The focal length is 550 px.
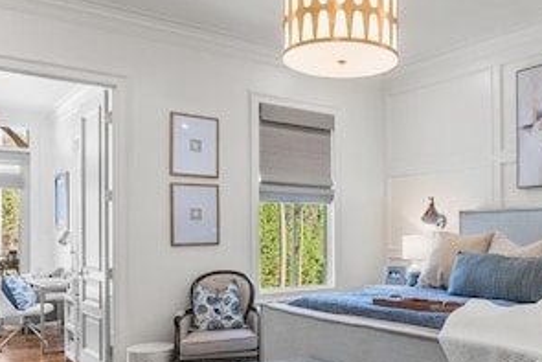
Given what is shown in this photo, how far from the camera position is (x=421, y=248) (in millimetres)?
4889

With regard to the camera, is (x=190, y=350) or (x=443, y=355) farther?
(x=190, y=350)

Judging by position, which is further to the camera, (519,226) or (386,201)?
(386,201)

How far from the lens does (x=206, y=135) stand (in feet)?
16.1

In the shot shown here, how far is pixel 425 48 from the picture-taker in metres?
5.11

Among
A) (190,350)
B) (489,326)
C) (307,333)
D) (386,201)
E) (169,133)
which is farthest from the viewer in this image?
(386,201)

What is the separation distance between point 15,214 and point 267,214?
4473 mm

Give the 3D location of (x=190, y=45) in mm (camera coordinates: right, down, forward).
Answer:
(-628, -1108, 4903)

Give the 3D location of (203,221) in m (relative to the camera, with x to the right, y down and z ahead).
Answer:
(-0.54, 0.35, 4.80)

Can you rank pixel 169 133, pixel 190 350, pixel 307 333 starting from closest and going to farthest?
pixel 307 333, pixel 190 350, pixel 169 133

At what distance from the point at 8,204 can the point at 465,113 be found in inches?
254

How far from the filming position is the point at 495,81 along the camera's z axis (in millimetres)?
4688

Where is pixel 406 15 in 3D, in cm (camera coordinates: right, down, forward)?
(109, -130, 439)

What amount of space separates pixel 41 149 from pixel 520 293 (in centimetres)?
707

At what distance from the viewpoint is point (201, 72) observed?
16.3ft

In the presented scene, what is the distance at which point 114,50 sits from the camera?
460cm

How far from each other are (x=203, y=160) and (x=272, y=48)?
4.09 feet

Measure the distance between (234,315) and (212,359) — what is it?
52cm

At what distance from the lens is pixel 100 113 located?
4.94 m

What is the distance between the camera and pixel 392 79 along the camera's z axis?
582 cm

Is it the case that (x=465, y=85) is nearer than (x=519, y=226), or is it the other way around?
(x=519, y=226)

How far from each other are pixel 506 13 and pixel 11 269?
703 cm

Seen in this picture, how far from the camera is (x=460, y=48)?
16.5ft
